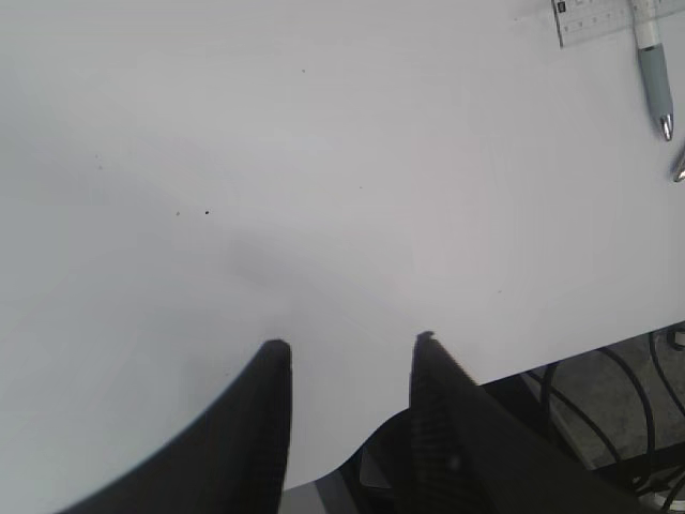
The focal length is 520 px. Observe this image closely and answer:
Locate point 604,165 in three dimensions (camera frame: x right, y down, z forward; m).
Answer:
(0.147, -0.042, 0.298)

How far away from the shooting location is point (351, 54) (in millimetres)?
250

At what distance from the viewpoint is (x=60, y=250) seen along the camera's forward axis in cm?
23.2

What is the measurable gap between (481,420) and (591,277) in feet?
0.846

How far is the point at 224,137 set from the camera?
0.792 ft

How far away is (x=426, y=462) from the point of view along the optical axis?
0.103 metres

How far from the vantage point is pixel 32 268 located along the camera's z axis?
230 millimetres

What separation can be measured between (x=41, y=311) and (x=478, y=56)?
23.9 centimetres

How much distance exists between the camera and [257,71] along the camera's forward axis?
0.240 meters

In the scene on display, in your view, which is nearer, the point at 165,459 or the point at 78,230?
the point at 165,459

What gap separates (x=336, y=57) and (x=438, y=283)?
0.418 ft

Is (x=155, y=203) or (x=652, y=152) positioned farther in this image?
(x=652, y=152)

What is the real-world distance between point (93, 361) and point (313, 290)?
0.106 metres

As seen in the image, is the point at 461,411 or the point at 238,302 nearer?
the point at 461,411

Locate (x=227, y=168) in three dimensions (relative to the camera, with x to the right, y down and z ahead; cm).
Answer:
(-5.4, -3.3, 24.4)

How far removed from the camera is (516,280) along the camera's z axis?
29.7 centimetres

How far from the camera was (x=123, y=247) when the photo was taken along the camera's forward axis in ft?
0.782
